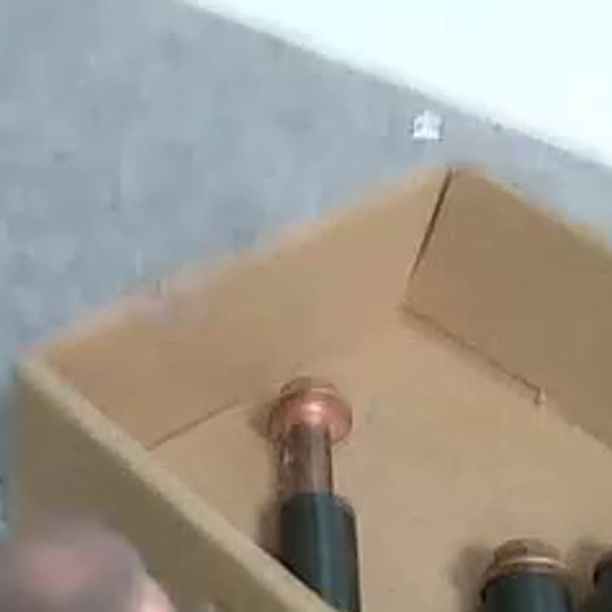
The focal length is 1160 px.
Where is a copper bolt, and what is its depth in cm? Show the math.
Location: (307, 420)
Opposite edges: (271, 438), (343, 438)
Apparent size = 343 - 271 = 72 px
Actual size ≈ 1.8 cm
Distance from the camera = focal length · actual size / apparent size = 1160 · 1.8 / 72 = 29.0 cm
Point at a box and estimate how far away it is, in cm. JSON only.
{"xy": [541, 389], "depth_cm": 31.5}
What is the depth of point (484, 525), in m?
0.28
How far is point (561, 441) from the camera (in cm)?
30.8
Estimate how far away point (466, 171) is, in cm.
30.5
